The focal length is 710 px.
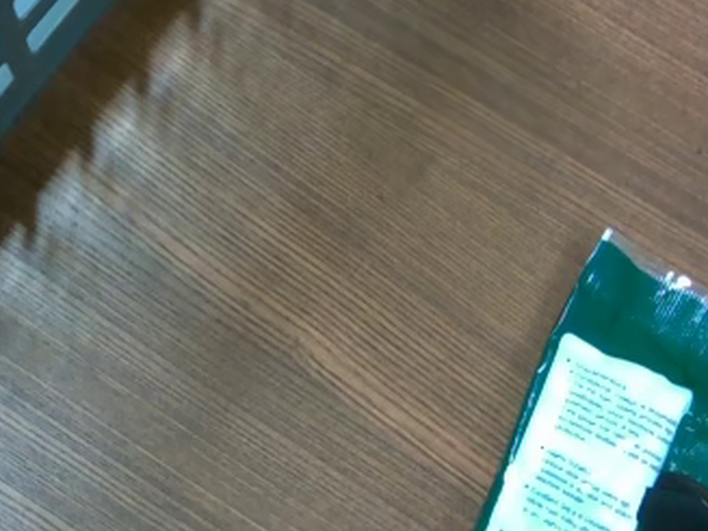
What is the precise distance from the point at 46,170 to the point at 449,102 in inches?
6.59

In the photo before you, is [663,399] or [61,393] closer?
[61,393]

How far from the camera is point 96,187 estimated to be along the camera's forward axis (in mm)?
269

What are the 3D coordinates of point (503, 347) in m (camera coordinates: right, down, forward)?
(0.058, 0.032, 0.283)

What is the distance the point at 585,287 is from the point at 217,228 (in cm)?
14.7

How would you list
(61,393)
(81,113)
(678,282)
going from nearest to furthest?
(61,393), (81,113), (678,282)

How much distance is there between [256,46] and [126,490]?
0.18m

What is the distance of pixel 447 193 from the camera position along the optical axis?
0.29 metres

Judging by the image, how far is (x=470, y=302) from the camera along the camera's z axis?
0.28 metres

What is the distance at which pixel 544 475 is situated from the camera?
0.858 ft

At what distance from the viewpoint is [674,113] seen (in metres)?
0.32

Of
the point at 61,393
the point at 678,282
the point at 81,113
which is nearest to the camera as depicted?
the point at 61,393

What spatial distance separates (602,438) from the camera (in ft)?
0.88

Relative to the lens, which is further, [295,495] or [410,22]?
[410,22]

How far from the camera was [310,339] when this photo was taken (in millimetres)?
271

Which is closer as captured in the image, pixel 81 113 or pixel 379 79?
pixel 81 113

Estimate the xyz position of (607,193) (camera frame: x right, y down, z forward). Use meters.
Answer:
(0.104, -0.030, 0.305)

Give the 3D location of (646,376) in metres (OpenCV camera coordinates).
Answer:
(0.110, 0.042, 0.277)

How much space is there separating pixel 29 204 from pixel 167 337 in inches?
2.98

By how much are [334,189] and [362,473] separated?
111 mm

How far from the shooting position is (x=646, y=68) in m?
0.32

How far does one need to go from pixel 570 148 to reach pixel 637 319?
0.08 meters

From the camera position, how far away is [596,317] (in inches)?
11.16
